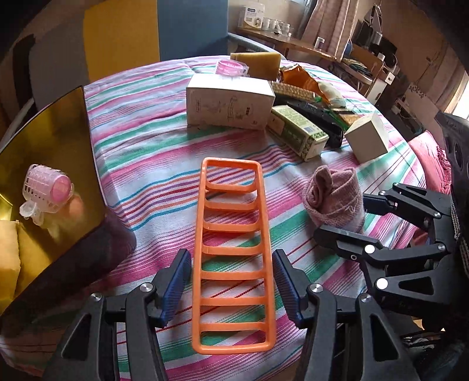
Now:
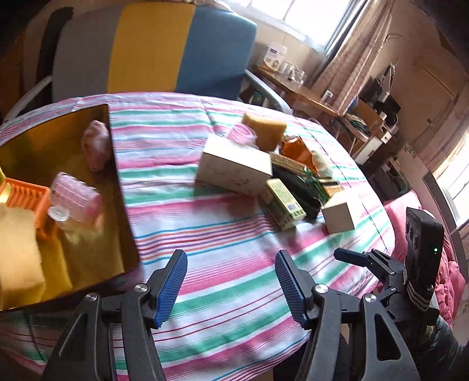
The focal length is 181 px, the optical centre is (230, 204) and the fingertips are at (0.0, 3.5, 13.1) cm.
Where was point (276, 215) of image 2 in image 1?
[293, 144]
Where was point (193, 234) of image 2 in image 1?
[191, 179]
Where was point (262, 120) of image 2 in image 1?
[251, 53]
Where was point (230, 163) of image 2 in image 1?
[223, 91]
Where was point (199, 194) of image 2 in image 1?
[194, 137]
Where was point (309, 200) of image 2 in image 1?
[327, 126]
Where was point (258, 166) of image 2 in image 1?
[256, 89]
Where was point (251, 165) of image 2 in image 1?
[248, 90]
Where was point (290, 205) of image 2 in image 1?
[307, 128]
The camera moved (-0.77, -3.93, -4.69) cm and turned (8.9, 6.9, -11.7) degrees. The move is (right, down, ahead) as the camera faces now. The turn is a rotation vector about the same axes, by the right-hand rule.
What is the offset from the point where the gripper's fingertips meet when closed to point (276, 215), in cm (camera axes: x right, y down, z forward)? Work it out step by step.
Same point in image 1: (293, 144)
Lens distortion: too large to triangulate
Depth ≈ 24.4 cm
Right of the camera = (x − centre x) × depth ÷ focal length = (276 − 230) × 24.4 ÷ 181 = 6.2 cm
Down from the camera = (y − centre y) × depth ÷ focal length = (215 − 204) × 24.4 ÷ 181 = 1.5 cm
From the fingertips = (right, down, depth) − fingertips = (6.2, 1.5, 24.4) − (0.0, 3.5, 13.1) = (6.2, -2.0, 11.3) cm
Between the fingers? no
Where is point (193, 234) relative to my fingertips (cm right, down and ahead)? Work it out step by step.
Same point in image 1: (191, 179)
Lens distortion: small
Corrected for the turn = (191, 179) rotated by (-8.9, -6.9, 11.7) degrees = (171, 197)
Shift in y = 197 − 234 = -37 px
Pixels from centre = 197 − 204 = -7 px
Depth = (focal length × move down − pixels from centre × move ahead) ÷ shift = (181 × (-3.93) − (-7) × (-4.69)) ÷ (-37) = (-711.33 − 32.83) ÷ (-37) = -744.16 ÷ (-37) = 20.1 cm
Right of the camera ≈ -4.3 cm
Down from the camera ≈ 3.3 cm
From the fingertips = (right, down, depth) − fingertips = (-4.3, 3.3, 20.1) − (0.0, 3.5, 13.1) = (-4.3, -0.2, 7.0) cm
Between the fingers? no
